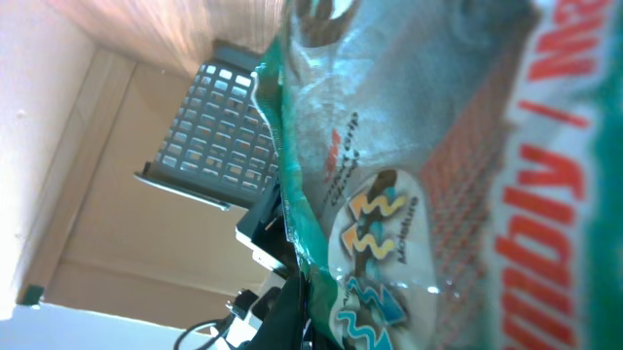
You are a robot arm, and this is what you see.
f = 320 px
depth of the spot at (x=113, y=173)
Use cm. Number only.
93.4

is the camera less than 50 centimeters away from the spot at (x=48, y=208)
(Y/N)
N.

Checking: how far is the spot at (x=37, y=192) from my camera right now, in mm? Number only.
850

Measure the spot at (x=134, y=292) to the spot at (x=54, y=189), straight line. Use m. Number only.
0.385

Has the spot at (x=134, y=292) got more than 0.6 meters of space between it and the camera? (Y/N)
Y.

